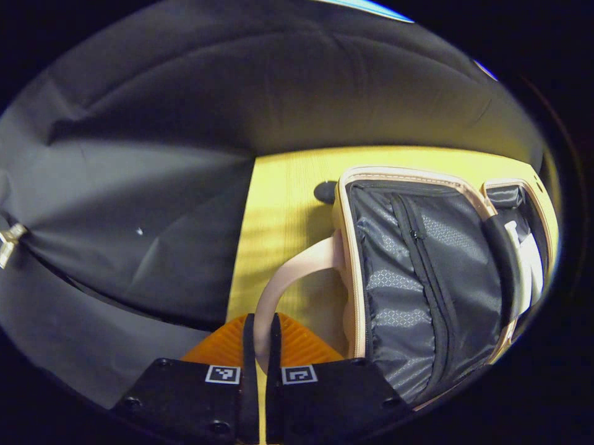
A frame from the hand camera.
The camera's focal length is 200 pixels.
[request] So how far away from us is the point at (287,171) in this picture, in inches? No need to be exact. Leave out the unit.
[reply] 14
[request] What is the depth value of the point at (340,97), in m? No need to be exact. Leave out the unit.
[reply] 0.23
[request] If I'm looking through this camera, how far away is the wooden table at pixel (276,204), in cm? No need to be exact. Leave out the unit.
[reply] 32
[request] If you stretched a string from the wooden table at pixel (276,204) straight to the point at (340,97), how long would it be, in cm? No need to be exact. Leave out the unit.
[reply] 22
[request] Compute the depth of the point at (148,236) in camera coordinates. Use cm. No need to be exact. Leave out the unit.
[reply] 31
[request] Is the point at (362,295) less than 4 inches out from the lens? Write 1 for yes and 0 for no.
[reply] 0
